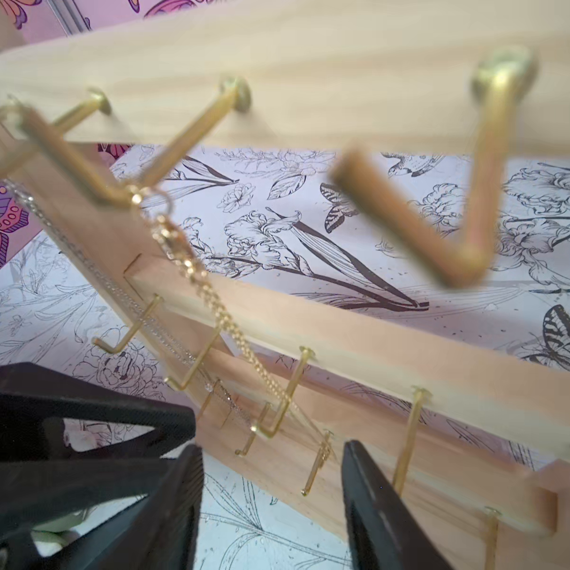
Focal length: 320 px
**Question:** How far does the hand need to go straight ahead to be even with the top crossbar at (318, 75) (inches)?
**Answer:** 0.3

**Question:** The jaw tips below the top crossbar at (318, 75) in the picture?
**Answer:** yes

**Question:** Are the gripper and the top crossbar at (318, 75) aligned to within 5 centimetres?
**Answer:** no

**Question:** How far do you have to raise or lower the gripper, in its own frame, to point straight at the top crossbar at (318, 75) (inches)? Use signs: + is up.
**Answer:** 3.7

